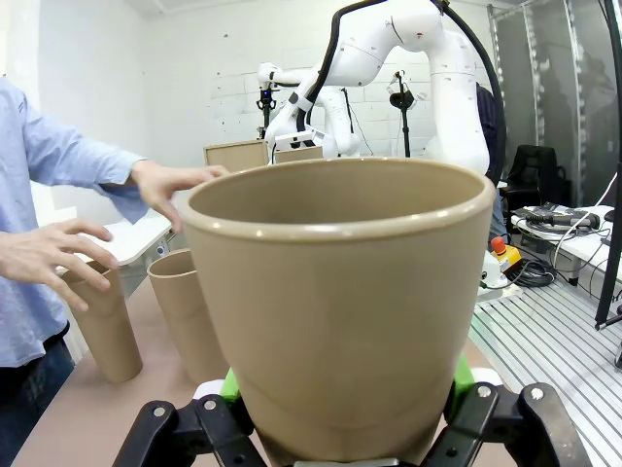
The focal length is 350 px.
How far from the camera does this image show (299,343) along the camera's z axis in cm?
6.8

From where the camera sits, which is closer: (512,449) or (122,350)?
(512,449)

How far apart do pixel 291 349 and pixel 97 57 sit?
2.709 metres

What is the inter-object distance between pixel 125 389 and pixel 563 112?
335.7cm

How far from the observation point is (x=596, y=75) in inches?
73.93

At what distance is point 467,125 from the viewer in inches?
26.19

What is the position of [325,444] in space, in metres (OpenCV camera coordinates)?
(0.004, 0.055, 0.084)

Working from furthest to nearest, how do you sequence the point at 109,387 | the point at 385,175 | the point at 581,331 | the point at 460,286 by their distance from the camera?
the point at 581,331 > the point at 109,387 > the point at 385,175 > the point at 460,286

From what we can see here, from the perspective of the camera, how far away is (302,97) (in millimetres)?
790

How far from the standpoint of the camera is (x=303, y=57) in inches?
121.13

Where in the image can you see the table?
[97,428]

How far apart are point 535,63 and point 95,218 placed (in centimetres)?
376.7

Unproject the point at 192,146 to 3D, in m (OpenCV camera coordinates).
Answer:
(-1.150, -0.899, 3.211)

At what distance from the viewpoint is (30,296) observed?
1.589ft

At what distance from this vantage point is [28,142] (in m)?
0.472

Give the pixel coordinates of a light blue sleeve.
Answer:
[58,156]

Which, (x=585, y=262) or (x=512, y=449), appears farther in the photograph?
(x=585, y=262)

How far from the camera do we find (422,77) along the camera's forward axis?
3018mm

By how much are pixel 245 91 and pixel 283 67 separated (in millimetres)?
433
